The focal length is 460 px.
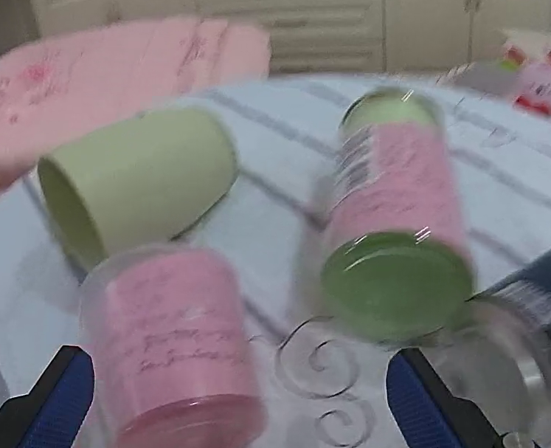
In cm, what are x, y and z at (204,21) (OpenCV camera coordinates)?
(-22.7, -68.0, 141.0)

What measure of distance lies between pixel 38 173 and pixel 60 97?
0.801m

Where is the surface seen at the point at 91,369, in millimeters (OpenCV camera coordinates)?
(-49, 39, 111)

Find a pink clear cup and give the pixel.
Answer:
[176, 358]

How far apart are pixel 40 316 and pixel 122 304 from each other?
0.099m

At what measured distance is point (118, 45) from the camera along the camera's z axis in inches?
47.19

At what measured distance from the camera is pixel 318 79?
1.409 ft

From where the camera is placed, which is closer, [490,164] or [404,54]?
[490,164]

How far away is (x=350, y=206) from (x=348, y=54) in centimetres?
186.4

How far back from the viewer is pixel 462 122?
345mm

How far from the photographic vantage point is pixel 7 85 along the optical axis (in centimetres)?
98.2

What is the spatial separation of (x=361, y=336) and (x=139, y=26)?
4.669 feet

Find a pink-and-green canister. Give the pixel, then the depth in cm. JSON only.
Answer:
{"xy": [394, 232], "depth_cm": 16.3}

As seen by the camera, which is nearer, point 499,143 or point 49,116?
point 499,143

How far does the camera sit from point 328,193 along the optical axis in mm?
285

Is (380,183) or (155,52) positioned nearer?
(380,183)

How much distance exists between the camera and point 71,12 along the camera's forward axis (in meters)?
1.787

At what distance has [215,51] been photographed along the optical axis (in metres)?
1.201

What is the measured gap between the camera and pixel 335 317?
0.209 meters
